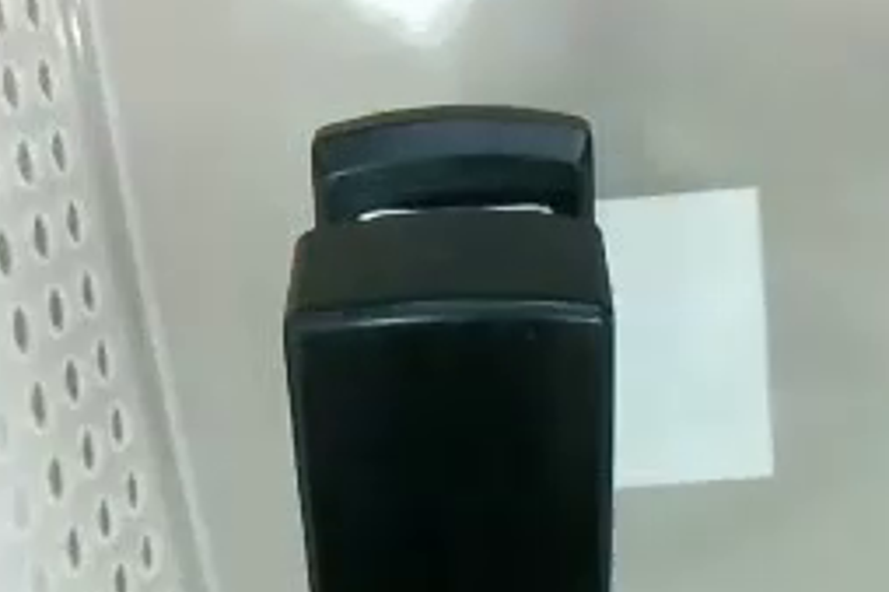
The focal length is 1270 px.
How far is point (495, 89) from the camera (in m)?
0.20
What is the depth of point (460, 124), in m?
0.13
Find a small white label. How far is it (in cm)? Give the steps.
Position in the image: (684, 250)
Endpoints: (677, 197), (696, 480)
Size in pixels = sqrt((696 - 677)**2 + (480 - 197)**2) = 284 px
Physical size ~ 4.9 cm
Depth = focal length * physical size / size in pixels = 1270 * 4.9 / 284 = 21.9 cm
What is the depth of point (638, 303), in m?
0.21
